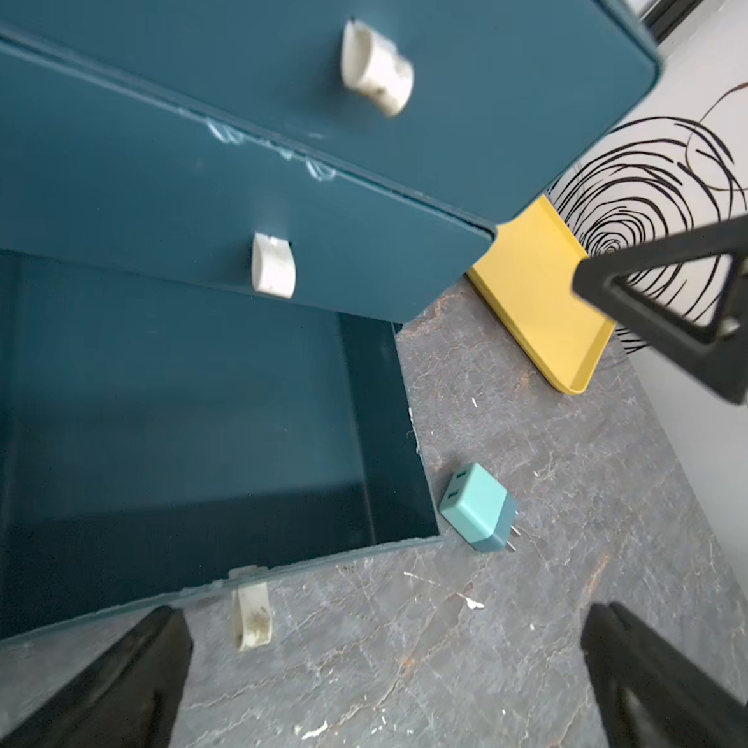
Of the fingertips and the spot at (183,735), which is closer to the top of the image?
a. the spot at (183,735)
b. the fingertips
b

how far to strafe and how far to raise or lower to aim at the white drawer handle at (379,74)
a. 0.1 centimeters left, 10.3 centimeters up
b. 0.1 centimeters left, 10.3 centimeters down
a

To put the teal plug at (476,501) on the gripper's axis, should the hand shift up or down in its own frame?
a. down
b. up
a

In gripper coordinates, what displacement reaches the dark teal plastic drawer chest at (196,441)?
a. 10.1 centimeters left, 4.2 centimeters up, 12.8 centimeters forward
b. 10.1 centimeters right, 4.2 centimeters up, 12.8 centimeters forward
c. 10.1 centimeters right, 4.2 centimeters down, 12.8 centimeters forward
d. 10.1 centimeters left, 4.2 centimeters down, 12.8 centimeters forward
d

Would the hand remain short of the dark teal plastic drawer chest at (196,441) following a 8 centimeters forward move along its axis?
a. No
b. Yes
b

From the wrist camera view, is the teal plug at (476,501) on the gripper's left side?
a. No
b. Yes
a

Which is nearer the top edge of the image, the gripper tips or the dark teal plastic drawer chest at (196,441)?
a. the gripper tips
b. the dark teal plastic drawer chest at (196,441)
b

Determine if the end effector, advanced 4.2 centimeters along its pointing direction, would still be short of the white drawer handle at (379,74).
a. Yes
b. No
a

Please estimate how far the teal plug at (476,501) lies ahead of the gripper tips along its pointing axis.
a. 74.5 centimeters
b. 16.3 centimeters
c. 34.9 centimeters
b

